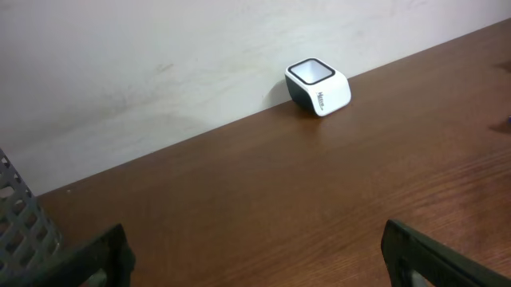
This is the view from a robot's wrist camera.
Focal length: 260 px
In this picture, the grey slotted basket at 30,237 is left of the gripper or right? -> left
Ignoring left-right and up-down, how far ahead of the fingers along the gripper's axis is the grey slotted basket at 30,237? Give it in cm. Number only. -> 15.2
